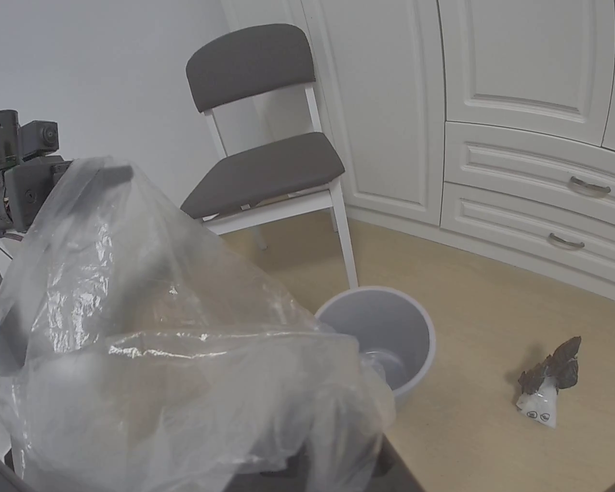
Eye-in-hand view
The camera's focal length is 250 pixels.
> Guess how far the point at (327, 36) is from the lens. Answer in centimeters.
The point at (327, 36) has a depth from the camera of 61.7 centimeters.
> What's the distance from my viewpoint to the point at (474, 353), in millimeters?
From the viewpoint of this photo, the point at (474, 353) is 525 millimeters away.
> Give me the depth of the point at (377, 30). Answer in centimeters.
The point at (377, 30) sits 52.0 centimeters from the camera.
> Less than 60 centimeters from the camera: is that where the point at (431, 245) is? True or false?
false
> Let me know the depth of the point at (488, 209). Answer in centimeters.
Relative to the camera, the point at (488, 209) sits at a depth of 63.3 centimeters.
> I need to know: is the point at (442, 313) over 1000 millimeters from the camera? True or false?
false
